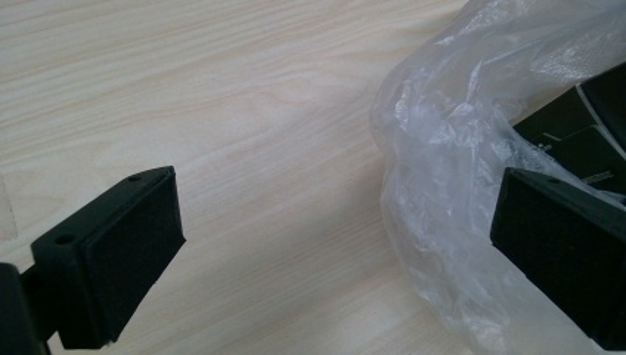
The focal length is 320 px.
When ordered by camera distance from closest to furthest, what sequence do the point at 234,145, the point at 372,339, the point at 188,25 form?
the point at 372,339 < the point at 234,145 < the point at 188,25

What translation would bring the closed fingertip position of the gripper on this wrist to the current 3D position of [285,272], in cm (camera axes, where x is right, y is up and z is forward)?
(-2.4, -4.6, 5.1)

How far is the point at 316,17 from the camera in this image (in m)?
0.21

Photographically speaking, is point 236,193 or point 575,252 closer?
point 575,252

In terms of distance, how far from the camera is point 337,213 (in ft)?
0.57

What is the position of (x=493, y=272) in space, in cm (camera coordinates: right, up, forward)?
(9.3, -4.9, 16.4)

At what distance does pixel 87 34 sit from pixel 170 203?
173 millimetres

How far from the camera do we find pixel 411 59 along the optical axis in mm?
207

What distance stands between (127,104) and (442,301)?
203 millimetres

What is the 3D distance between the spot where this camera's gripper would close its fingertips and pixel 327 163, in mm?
72

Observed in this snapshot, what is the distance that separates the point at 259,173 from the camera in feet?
0.58

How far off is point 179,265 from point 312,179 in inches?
3.19

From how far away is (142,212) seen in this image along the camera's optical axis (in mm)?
75

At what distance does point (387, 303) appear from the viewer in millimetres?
162

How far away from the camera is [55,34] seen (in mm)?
192

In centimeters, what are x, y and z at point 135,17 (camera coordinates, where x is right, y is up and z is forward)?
(-11.3, 10.2, 20.1)

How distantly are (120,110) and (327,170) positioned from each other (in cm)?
12.2

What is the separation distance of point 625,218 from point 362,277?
0.376ft

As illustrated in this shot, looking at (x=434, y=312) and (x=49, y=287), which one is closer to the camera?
(x=49, y=287)

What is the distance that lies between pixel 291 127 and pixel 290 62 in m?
0.04

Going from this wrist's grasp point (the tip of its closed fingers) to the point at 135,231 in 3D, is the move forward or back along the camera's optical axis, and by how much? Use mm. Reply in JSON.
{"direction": "back", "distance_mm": 39}

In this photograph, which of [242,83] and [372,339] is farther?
[242,83]

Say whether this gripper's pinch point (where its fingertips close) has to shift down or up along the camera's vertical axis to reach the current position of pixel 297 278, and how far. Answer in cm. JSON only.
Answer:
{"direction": "down", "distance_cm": 4.9}

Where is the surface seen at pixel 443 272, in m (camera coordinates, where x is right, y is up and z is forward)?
(0.068, -0.050, 0.167)

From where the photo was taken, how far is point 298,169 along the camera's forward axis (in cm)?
18.0

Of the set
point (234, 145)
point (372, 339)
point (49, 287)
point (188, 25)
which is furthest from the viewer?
point (188, 25)

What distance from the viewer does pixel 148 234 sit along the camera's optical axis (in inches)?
3.06
